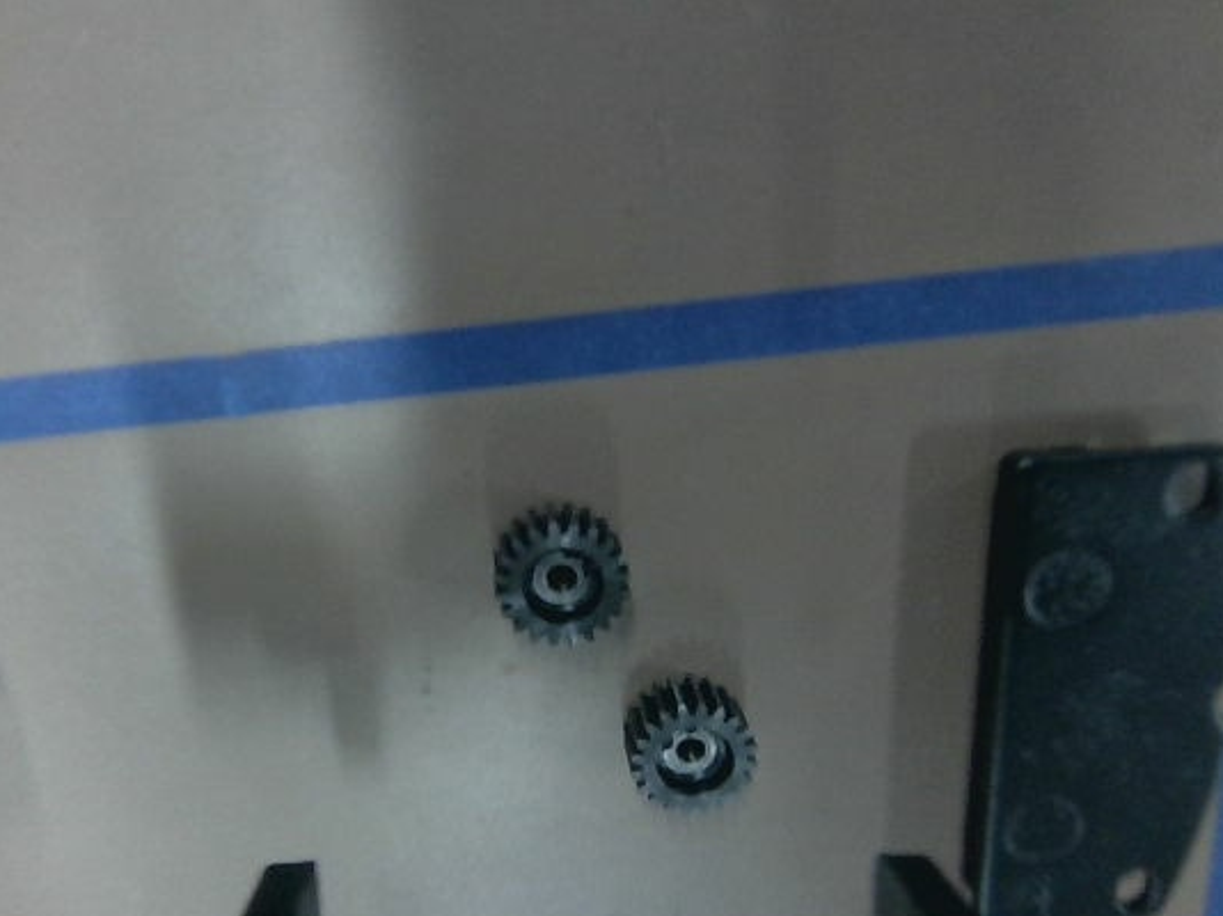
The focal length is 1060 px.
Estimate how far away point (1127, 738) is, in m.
0.18
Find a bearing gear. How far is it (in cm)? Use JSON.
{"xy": [562, 585], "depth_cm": 17.4}
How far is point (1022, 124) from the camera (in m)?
0.16
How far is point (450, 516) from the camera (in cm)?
17.3
